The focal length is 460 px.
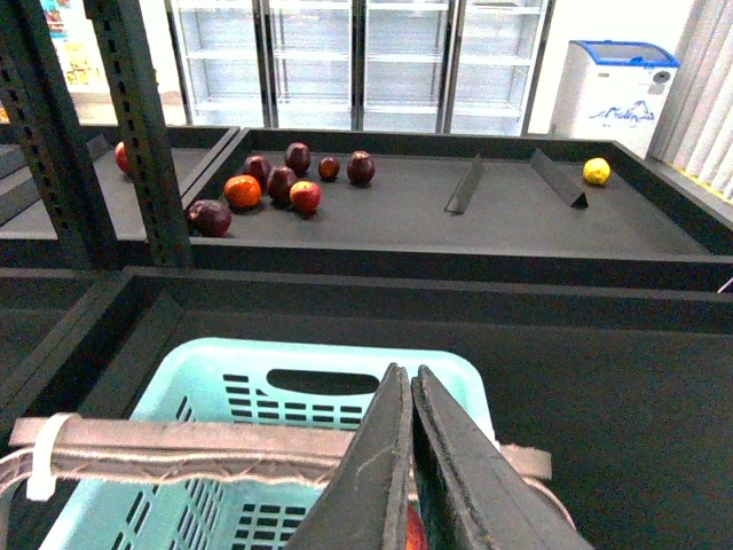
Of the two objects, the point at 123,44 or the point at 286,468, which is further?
the point at 123,44

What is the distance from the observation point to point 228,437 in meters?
0.213

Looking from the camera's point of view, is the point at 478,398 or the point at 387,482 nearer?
the point at 387,482

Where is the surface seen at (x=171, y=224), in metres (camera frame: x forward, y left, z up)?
(0.728, 0.312, 0.089)

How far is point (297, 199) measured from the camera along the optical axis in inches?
43.06

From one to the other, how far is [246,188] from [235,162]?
0.758 feet

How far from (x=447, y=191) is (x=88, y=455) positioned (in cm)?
113.4

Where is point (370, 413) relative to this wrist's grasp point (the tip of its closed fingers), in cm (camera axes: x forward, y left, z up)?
(-2.3, 0.8, -0.2)

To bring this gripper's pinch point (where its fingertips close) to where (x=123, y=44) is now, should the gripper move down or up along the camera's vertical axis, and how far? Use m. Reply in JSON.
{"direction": "up", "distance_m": 0.313}

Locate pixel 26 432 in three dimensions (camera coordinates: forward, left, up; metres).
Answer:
(0.220, 0.165, -0.074)

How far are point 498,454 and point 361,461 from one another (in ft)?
0.071

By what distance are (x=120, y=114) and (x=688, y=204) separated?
1.169m

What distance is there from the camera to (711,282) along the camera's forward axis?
0.816 m

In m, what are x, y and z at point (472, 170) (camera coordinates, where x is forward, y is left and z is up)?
(1.304, -0.303, 0.313)

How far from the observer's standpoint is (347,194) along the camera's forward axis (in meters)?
1.217

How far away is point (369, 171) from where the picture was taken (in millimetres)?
1244

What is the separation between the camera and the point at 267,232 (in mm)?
1021

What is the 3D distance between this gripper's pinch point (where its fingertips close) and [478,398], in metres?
0.288

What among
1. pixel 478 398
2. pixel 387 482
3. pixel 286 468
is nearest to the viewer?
pixel 387 482

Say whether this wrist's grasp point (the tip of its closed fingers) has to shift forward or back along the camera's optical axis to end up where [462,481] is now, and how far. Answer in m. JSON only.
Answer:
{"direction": "back", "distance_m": 0.036}

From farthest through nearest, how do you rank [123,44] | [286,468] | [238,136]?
[238,136]
[123,44]
[286,468]

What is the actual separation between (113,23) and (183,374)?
0.444 metres

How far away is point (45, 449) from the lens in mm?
210

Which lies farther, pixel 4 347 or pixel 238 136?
pixel 238 136

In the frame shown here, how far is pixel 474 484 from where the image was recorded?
6.4cm

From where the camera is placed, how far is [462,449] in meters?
0.071

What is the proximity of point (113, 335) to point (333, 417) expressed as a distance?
0.422m
